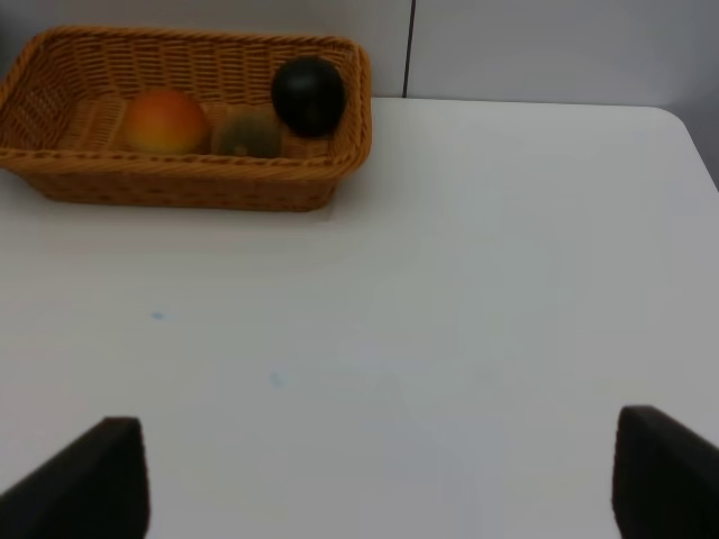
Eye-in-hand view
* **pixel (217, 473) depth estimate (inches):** 14.5
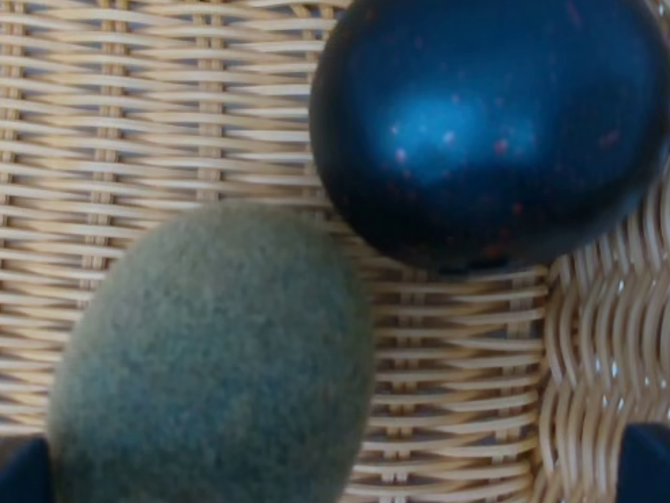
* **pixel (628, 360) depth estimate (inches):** 6.5
